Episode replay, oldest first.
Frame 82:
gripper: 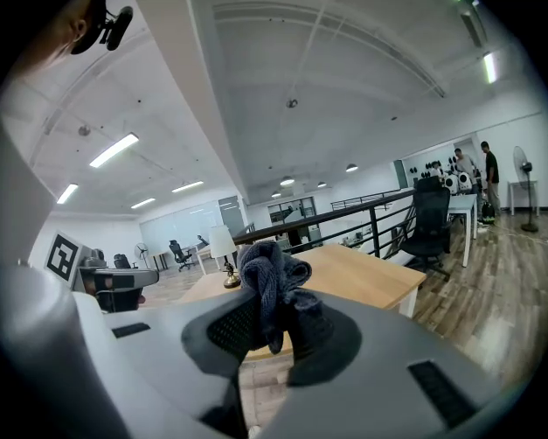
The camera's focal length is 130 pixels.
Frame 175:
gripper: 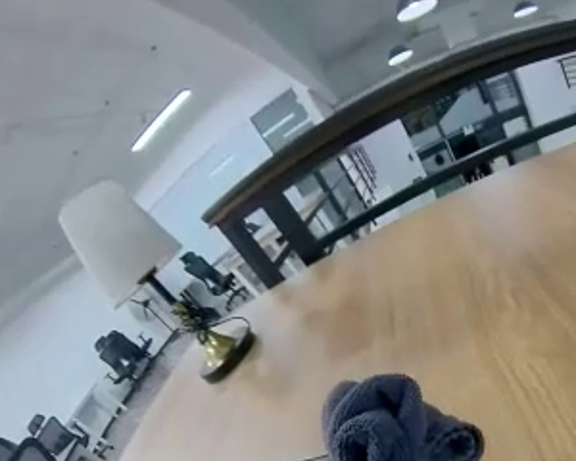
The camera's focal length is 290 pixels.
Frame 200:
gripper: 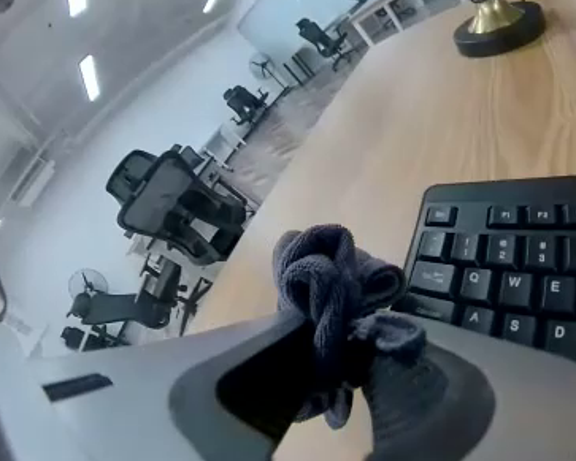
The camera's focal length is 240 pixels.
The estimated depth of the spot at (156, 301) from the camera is 1.84 m.
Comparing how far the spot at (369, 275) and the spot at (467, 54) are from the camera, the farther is the spot at (467, 54).
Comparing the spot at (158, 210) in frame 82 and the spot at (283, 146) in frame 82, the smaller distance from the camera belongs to the spot at (283, 146) in frame 82.
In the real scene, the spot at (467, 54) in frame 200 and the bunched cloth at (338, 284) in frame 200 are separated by 0.33 m, point to point.
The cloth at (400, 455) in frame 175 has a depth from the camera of 0.07 m.
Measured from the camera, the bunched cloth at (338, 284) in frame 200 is 0.08 m away.
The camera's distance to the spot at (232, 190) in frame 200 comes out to 1.78 m.
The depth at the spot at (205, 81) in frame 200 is 4.98 m.
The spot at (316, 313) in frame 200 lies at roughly 0.08 m from the camera.
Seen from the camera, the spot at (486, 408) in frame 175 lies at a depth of 0.13 m.
